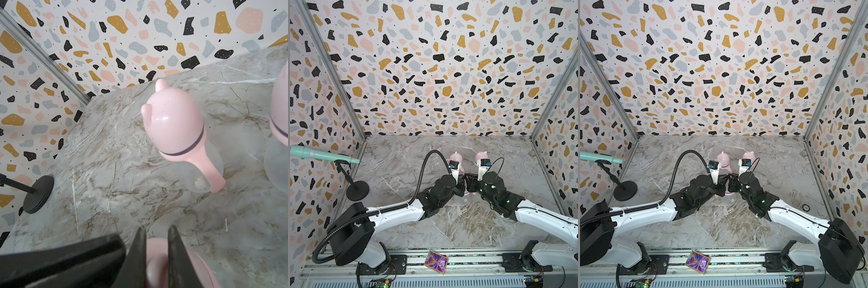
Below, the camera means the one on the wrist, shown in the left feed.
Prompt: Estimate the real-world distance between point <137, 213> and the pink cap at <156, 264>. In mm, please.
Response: 262 millimetres

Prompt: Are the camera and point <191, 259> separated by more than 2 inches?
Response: yes

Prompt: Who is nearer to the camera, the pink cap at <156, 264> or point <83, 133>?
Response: the pink cap at <156, 264>

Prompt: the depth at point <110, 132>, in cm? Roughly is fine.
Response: 54 centimetres

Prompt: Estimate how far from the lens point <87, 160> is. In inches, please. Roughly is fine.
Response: 20 inches

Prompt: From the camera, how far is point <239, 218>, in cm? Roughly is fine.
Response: 23 centimetres

